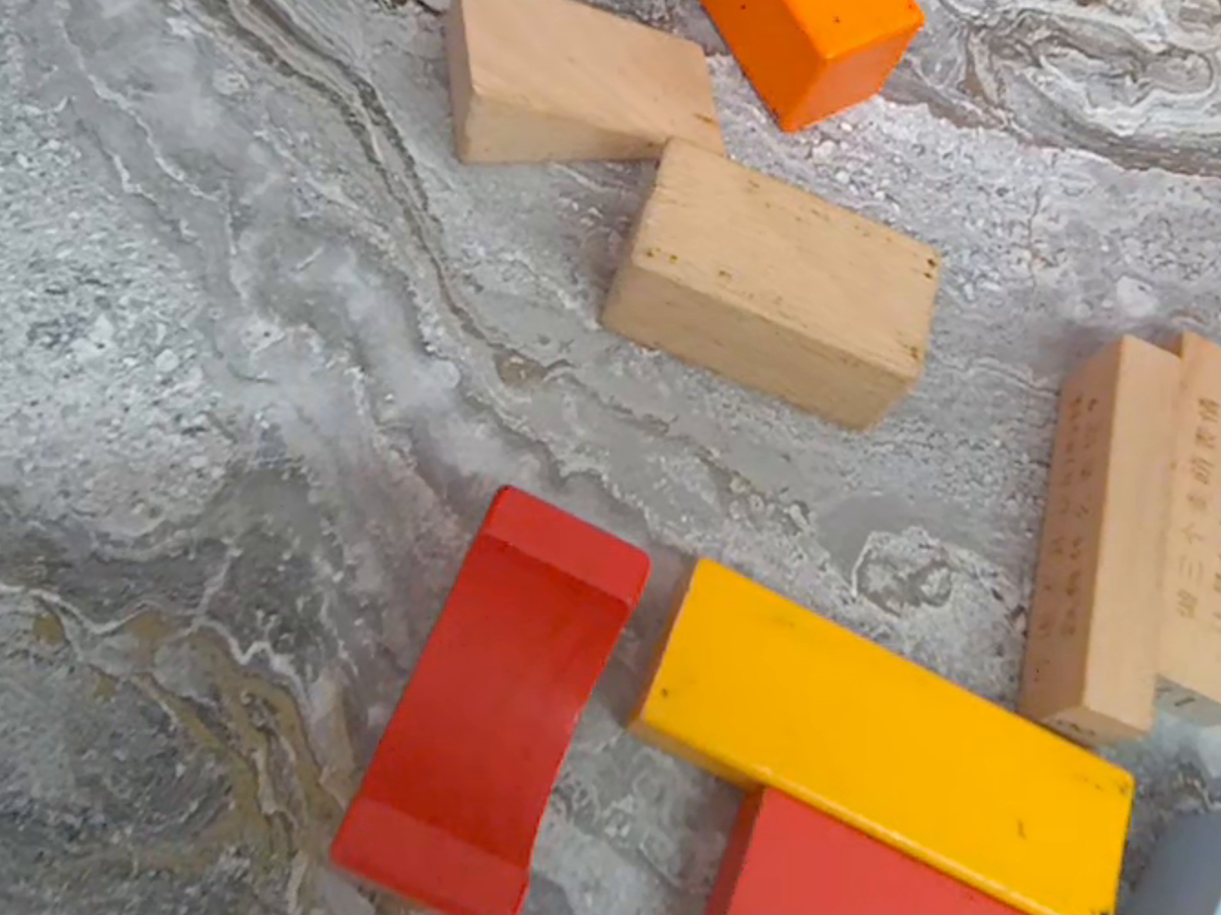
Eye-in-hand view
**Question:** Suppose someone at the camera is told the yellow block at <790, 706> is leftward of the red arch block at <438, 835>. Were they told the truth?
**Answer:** no

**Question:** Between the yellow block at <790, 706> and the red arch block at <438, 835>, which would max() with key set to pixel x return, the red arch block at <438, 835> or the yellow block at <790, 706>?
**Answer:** the yellow block

